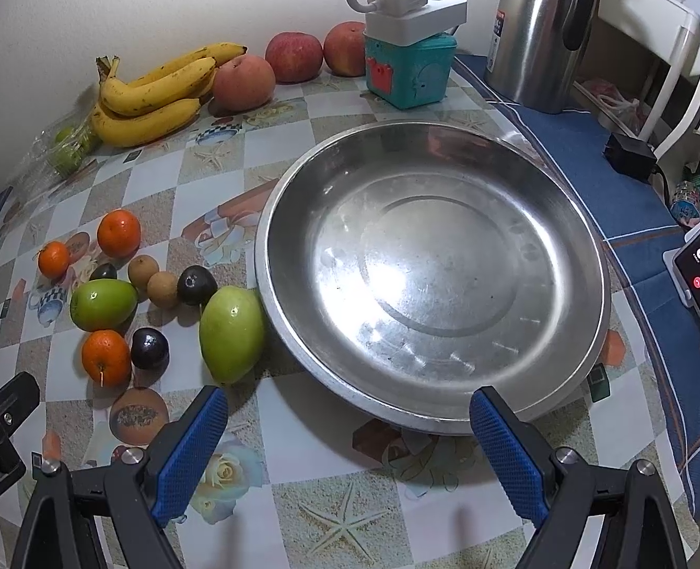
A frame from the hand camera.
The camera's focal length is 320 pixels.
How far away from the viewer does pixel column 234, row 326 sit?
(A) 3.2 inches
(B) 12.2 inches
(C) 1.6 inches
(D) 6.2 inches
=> D
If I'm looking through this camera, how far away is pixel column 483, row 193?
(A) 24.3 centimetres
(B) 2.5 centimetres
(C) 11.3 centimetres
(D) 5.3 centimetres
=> A
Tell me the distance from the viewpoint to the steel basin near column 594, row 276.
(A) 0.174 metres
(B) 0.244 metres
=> A
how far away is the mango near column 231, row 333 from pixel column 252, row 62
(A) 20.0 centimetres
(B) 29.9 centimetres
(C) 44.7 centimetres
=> B
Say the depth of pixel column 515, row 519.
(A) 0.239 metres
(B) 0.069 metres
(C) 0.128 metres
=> C
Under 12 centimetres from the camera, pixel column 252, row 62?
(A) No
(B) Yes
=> A
